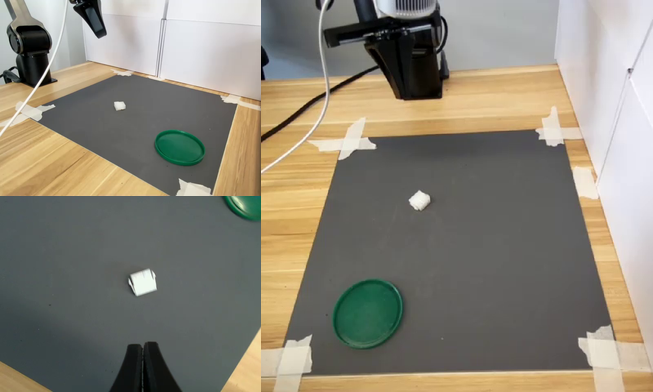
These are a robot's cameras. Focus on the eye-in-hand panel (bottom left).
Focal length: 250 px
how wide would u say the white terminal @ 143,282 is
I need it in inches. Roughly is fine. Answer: 1 inch
